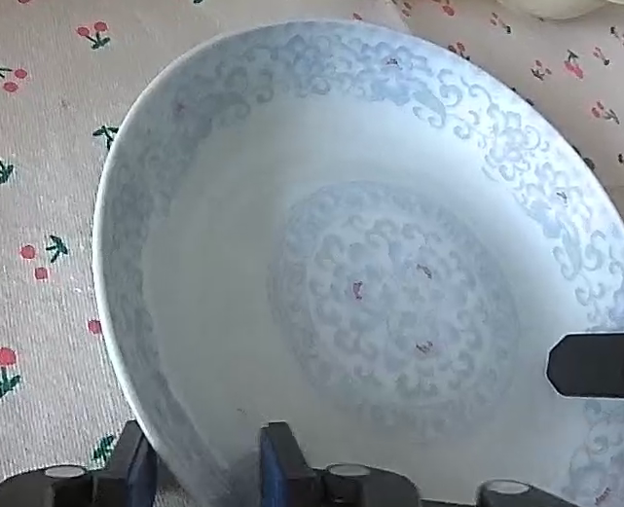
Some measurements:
**Depth reading at the spot at pixel (111, 423)? (in inches) Round it.**
6 inches

**The spot at pixel (378, 419) or the spot at pixel (619, 164), which one's closer?**
The spot at pixel (378, 419)

**In this picture, how far from the camera is the spot at pixel (21, 293)? (in inches) Round it.**
6 inches

**Determine whether the spot at pixel (570, 161) is positioned farther from the camera than the spot at pixel (15, 207). Write 1 for yes and 0 for no.**
1

